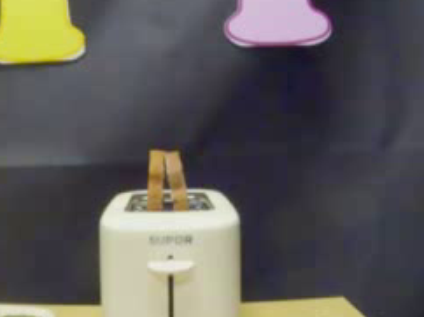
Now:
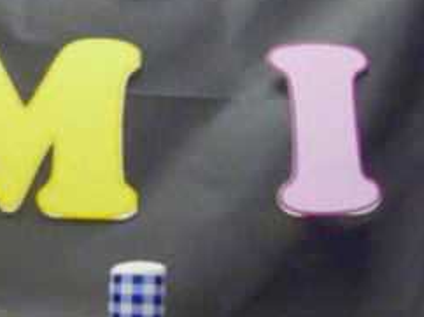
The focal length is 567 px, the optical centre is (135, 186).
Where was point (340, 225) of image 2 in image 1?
[295, 61]
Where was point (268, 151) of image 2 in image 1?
out of view
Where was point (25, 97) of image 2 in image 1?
out of view
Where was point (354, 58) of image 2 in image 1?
out of view
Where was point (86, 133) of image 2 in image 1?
out of view
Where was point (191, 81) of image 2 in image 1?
out of view
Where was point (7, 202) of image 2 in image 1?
out of view
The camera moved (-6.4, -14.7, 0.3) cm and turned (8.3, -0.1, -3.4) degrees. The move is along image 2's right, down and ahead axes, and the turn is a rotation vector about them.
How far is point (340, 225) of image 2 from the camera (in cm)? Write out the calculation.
Same point in image 1: (295, 61)
Lens distortion: too large to triangulate
Depth by eye ≈ 81.2 cm
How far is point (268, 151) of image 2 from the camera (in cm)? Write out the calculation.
Same point in image 1: out of view, so can't triangulate
Depth by eye ≈ 81.8 cm
